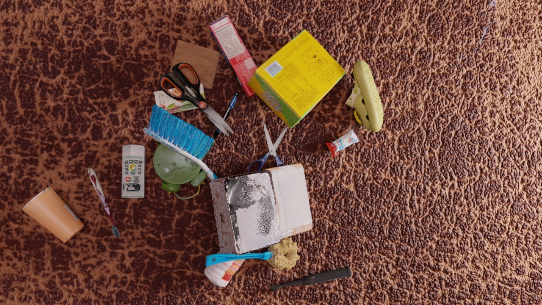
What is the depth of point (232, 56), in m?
0.97
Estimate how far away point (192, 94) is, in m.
0.94
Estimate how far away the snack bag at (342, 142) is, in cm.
102.9
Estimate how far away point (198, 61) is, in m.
0.99
